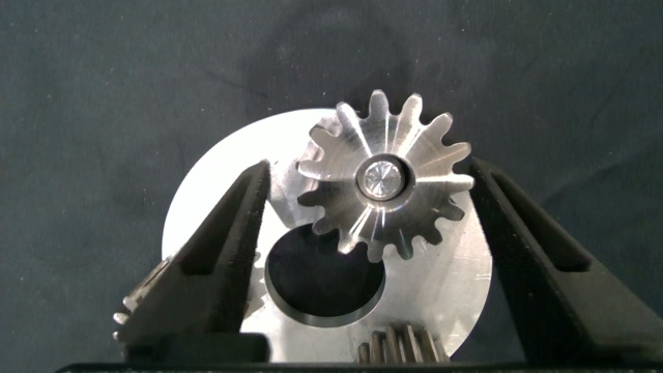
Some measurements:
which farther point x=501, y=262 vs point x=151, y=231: Point x=151, y=231
